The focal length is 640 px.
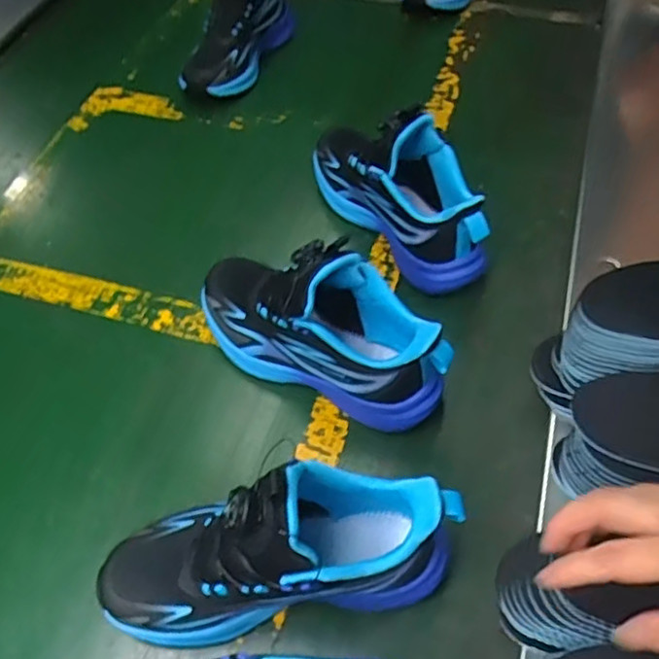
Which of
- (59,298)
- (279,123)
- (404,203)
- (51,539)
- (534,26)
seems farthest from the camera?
(534,26)

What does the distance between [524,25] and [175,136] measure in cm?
54.4

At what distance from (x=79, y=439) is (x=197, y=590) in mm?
212

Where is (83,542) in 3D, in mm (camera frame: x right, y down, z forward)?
(-190, 165, 493)

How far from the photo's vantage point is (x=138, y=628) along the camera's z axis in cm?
42.1

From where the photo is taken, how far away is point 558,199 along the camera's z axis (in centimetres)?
69.2

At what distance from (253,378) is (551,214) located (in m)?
0.36

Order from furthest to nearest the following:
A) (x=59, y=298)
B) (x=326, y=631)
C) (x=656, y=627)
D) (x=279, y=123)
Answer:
(x=279, y=123) > (x=59, y=298) > (x=326, y=631) > (x=656, y=627)

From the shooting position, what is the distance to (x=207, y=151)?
0.80 metres

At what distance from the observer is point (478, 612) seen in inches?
17.62

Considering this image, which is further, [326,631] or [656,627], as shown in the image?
[326,631]

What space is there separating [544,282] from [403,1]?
55.8 centimetres

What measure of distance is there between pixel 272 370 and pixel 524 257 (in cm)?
28.7

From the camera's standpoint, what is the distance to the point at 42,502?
517 millimetres

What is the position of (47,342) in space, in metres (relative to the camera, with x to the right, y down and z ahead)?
(-0.269, 0.013, 0.609)

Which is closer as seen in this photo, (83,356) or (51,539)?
(51,539)

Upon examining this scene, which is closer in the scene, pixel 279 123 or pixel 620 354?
pixel 620 354

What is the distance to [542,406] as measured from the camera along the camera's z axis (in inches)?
20.36

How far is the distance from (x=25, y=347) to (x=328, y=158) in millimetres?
354

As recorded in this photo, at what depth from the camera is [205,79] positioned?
79.5 centimetres

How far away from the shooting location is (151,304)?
2.075 feet

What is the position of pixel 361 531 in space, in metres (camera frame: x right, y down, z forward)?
(0.023, 0.146, 0.462)

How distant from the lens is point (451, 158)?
581mm
